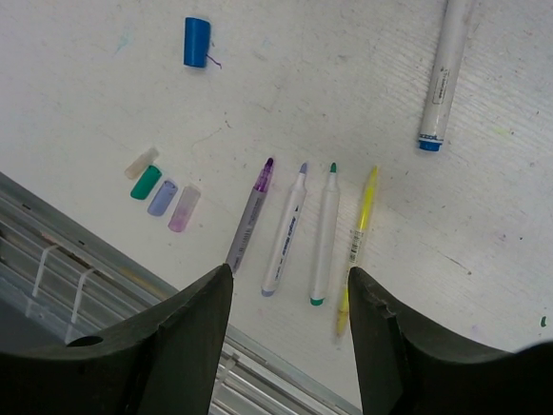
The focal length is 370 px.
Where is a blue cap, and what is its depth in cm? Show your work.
Pixel: (197, 29)
Edge pixels: (185, 42), (209, 43)
Size in pixels = √((209 − 185)² + (43 − 42)²) = 24 px
Physical size ≈ 1.6 cm
Distance from the camera = focal length × physical size ÷ size in pixels = 370 × 1.6 ÷ 24 = 24.7 cm
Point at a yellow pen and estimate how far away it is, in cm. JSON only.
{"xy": [360, 230], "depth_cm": 27.1}
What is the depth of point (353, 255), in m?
0.276
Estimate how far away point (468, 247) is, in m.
0.262
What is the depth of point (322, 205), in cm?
27.5
